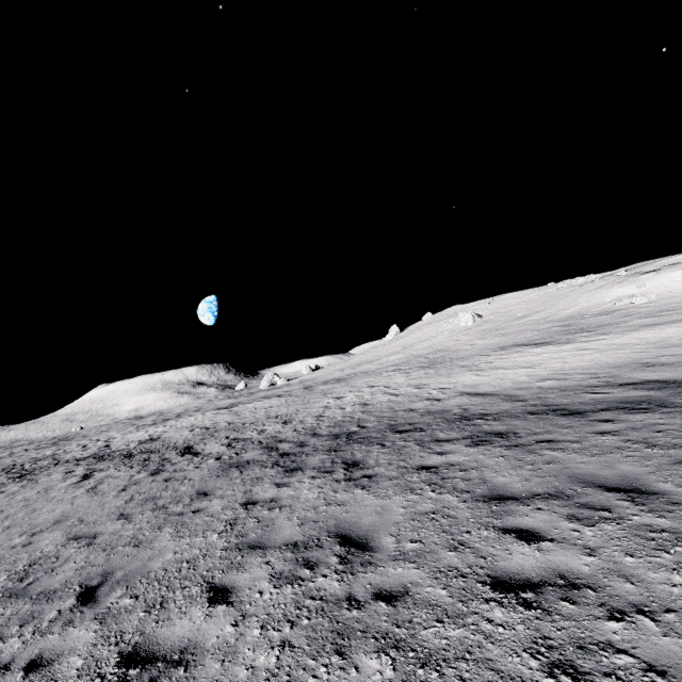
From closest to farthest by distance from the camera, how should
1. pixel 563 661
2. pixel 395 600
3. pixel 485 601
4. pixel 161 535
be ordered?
pixel 563 661
pixel 485 601
pixel 395 600
pixel 161 535

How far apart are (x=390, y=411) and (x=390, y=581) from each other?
12.1 m

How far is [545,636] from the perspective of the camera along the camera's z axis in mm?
2969

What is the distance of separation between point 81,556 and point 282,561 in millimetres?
4674

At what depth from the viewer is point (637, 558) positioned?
12.0 feet

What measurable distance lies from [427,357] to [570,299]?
61.5 feet

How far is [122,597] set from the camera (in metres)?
4.97

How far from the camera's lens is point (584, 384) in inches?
521

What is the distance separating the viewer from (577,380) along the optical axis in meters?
14.0

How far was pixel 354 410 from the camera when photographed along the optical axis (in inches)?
730

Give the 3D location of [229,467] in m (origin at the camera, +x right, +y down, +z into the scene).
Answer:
(-3.84, 4.35, 11.76)

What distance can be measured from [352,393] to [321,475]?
16.6m

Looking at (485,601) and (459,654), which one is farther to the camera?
(485,601)

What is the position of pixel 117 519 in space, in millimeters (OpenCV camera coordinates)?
(-5616, 4490, 8578)

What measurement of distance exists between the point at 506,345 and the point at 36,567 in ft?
99.4

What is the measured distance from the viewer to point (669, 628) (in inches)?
111

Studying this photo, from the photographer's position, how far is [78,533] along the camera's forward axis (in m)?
8.14

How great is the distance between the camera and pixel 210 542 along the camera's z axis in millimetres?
6164

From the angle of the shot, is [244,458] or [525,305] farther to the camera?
[525,305]

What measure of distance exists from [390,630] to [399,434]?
827 centimetres

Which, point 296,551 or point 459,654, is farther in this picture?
point 296,551

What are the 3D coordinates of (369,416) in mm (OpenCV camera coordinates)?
(1335, 3553, 16125)

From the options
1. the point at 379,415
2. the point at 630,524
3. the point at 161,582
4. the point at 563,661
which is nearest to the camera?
the point at 563,661
